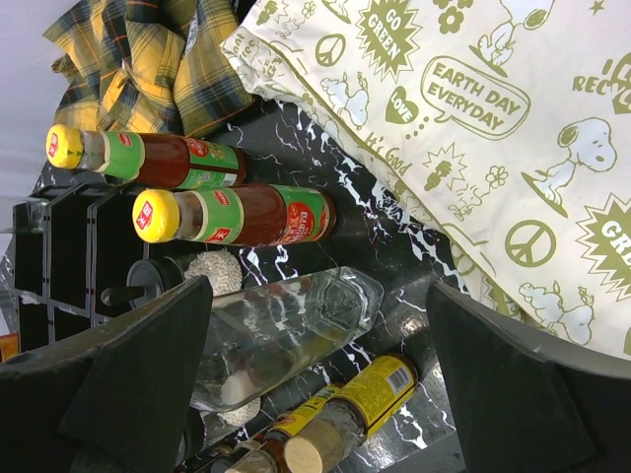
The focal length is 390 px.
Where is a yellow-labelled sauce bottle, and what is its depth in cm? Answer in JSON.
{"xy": [358, 411], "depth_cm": 26.4}
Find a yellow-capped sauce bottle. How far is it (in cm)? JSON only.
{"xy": [170, 162], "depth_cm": 35.6}
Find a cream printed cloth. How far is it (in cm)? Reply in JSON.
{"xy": [487, 108], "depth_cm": 26.0}
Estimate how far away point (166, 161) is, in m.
0.354
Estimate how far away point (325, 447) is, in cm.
23.0
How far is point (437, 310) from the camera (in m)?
0.135
